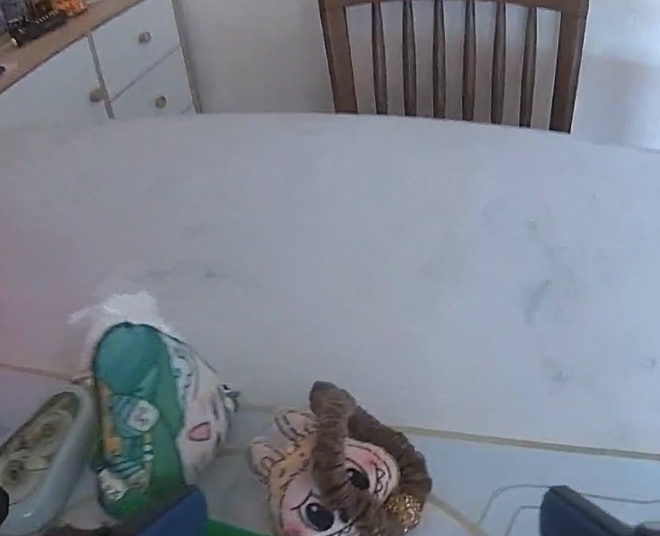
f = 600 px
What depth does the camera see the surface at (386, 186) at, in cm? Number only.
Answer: 40.9
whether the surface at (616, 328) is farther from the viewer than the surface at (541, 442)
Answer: Yes
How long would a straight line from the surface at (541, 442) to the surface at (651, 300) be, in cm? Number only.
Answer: 11.9
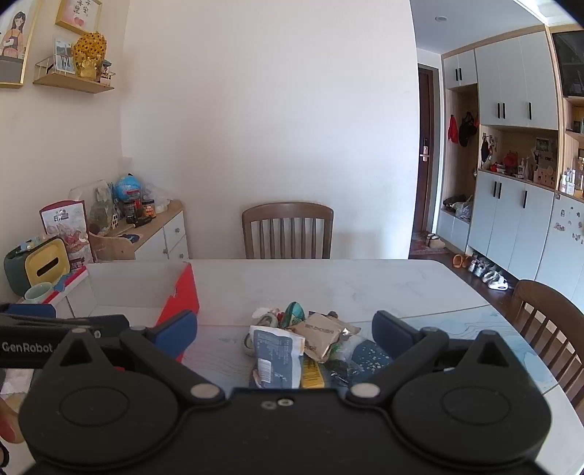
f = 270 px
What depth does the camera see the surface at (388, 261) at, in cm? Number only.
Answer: 76.0
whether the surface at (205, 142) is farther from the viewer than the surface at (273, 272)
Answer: Yes
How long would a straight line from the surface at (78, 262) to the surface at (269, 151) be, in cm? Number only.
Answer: 98.8
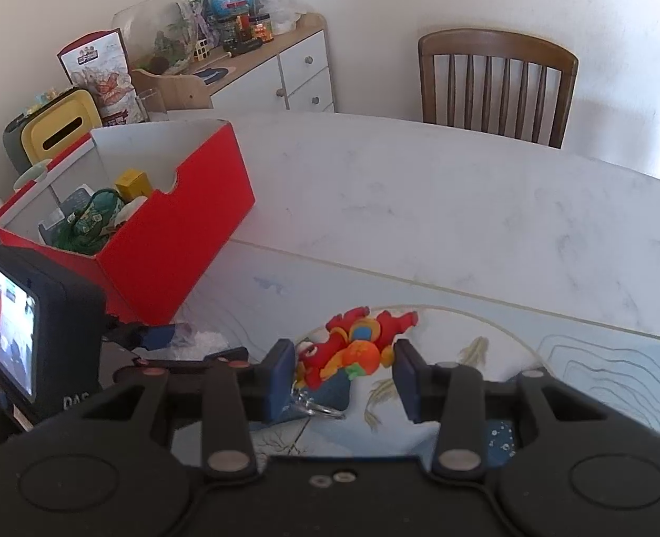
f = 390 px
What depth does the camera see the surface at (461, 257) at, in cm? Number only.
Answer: 35.3
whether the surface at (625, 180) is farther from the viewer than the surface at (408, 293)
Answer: Yes
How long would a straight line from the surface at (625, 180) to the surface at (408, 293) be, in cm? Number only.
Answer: 35.3
